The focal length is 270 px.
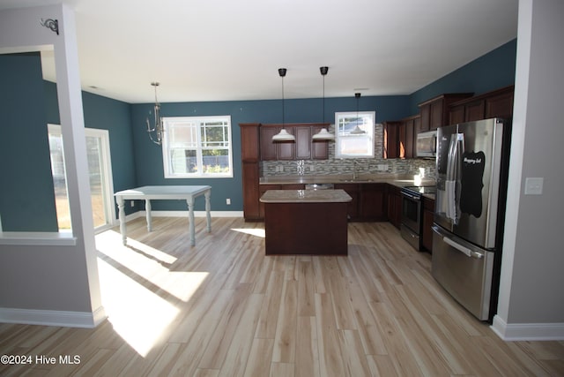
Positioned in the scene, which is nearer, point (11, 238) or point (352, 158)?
point (11, 238)

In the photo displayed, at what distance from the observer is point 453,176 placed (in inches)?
97.5

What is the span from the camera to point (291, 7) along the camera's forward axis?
221cm

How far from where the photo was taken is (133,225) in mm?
5625

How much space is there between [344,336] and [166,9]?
2.97 metres

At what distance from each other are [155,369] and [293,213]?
7.56ft

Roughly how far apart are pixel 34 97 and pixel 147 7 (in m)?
1.40

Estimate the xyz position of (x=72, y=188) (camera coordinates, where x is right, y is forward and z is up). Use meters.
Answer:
(-1.66, 2.16, 0.00)

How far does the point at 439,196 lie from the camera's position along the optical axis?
279cm

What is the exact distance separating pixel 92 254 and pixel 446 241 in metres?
3.23

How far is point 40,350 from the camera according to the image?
2020mm

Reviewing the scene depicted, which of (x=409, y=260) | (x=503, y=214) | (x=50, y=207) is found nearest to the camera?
(x=503, y=214)

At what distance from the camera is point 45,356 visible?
77.2 inches

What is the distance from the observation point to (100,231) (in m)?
5.10

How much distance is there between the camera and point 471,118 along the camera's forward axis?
3006 millimetres

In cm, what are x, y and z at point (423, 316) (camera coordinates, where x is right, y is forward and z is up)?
(123, 236, -111)

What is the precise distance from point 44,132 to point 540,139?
13.5 feet

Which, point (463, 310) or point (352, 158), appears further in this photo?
point (352, 158)

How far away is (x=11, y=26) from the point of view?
6.93ft

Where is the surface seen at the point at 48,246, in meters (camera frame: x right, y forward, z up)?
(-1.94, 2.25, -0.48)

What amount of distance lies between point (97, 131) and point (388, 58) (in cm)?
517

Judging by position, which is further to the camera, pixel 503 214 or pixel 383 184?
pixel 383 184

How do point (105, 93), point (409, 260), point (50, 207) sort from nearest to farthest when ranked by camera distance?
point (50, 207) → point (409, 260) → point (105, 93)
